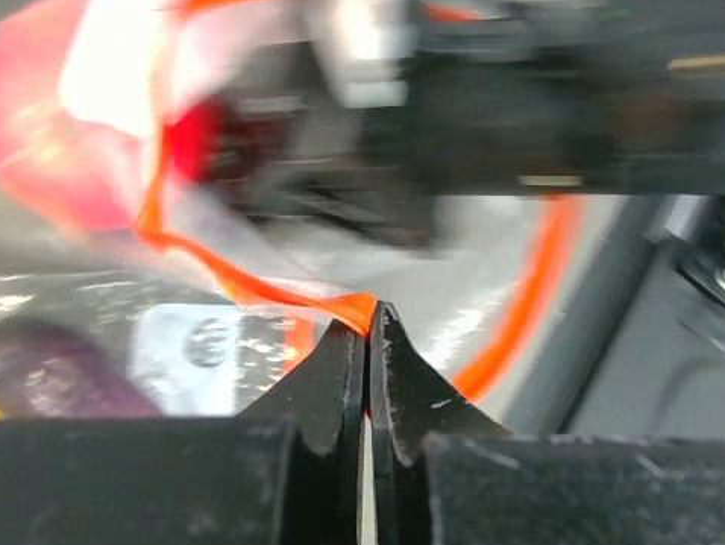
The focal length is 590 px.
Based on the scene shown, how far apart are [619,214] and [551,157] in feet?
0.84

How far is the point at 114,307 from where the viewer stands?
30.2 centimetres

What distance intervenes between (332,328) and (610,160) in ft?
0.31

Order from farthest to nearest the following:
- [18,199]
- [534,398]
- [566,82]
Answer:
[534,398] → [18,199] → [566,82]

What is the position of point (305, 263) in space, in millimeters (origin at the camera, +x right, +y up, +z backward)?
(-31, 5, -327)

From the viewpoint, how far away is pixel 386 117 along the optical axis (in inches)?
6.79

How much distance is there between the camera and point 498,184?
18.2cm

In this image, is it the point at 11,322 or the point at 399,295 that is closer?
the point at 11,322

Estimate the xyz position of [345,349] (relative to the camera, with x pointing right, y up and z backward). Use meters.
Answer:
(-0.003, -0.014, -0.110)

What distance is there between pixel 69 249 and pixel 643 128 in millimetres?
269

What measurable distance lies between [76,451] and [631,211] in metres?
0.42

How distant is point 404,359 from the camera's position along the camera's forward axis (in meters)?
0.10

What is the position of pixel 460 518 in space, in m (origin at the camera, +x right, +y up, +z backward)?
(0.005, -0.013, -0.032)

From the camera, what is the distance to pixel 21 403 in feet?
0.81

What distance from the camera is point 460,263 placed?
35.7cm

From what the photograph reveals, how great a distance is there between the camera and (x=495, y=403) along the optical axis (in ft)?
1.15

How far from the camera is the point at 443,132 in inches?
6.83

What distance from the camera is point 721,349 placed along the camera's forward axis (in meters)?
0.39

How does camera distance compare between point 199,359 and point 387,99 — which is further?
point 199,359

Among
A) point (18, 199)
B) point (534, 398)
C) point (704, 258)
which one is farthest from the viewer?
point (704, 258)

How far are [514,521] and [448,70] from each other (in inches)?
6.09

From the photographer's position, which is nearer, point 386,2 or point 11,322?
point 386,2

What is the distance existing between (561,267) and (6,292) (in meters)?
0.31
